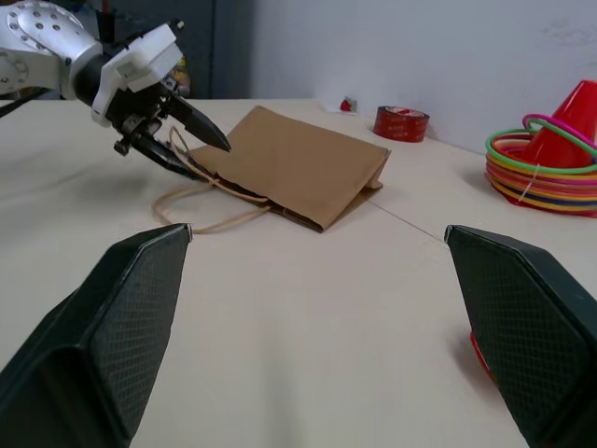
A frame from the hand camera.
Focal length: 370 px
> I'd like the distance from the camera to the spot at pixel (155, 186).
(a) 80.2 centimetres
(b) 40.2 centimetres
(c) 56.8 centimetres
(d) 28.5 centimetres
(b) 40.2 centimetres
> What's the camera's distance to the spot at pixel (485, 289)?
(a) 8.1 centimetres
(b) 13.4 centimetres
(a) 8.1 centimetres
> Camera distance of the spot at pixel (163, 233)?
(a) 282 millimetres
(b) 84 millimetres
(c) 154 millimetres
(b) 84 millimetres
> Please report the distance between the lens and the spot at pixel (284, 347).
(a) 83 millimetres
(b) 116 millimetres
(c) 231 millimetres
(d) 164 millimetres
(c) 231 millimetres
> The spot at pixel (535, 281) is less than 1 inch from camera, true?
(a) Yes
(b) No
(b) No
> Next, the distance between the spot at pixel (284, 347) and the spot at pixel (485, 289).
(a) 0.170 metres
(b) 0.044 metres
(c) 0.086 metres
(a) 0.170 metres
